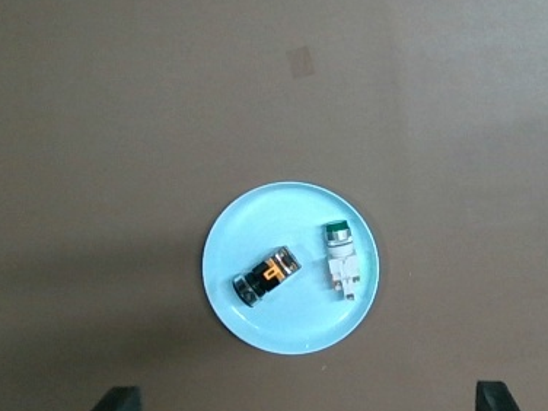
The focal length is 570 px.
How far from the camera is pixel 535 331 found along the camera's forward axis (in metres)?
0.583

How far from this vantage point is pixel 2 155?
25.06 inches

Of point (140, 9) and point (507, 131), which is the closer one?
point (507, 131)

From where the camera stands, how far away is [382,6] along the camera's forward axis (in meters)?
0.561

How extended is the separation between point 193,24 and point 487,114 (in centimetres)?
31.9

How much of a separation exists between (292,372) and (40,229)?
31.2cm

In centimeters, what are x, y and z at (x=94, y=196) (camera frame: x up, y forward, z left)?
(1.1, 62.9, 18.9)

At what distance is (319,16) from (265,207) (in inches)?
8.09

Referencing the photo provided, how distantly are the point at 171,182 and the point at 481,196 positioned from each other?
32.8cm

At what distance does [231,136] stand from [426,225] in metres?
0.226

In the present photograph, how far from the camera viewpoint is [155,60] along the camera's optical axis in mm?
601

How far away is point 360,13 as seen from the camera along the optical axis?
0.565 meters

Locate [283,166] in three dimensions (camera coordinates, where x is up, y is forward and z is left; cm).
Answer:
(4.1, 59.7, -1.1)

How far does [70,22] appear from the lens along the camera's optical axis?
608 millimetres

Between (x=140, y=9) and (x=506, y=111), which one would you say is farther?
(x=140, y=9)

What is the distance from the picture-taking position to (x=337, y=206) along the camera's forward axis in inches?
23.14

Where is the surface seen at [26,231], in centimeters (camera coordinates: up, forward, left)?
(-2.6, 64.4, 26.2)

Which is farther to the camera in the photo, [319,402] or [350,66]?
[319,402]

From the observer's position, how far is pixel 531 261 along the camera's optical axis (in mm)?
574

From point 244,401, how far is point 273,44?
387 mm

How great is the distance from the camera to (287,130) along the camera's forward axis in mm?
591
